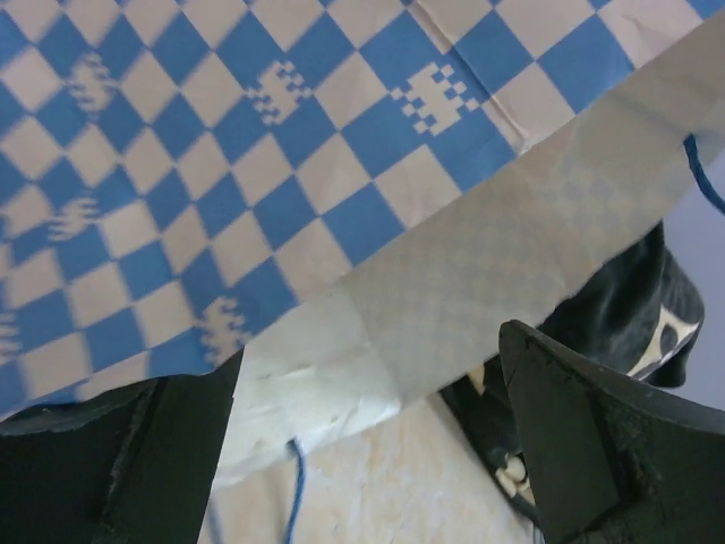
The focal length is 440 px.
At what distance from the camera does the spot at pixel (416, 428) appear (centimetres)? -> 40.7 centimetres
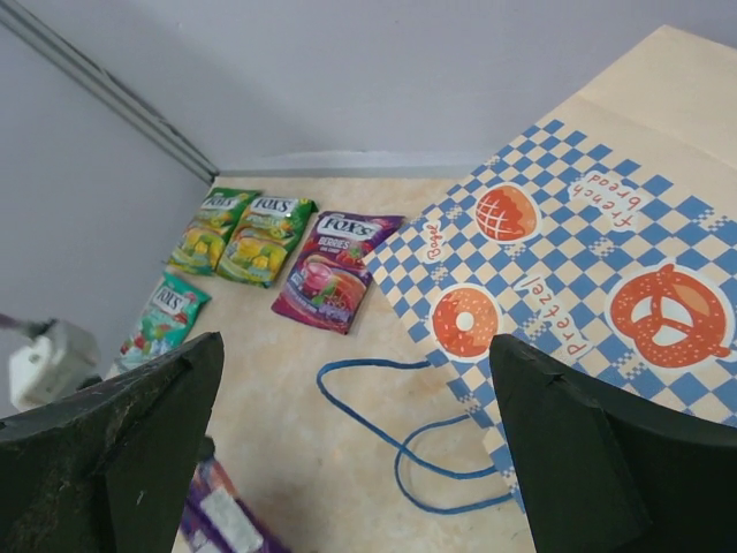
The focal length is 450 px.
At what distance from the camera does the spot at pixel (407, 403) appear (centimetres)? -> 45.6 centimetres
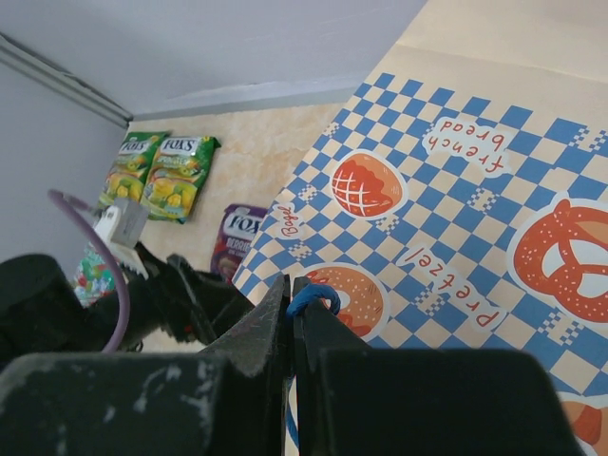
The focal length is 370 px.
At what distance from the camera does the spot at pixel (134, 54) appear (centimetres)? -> 58.4 centimetres
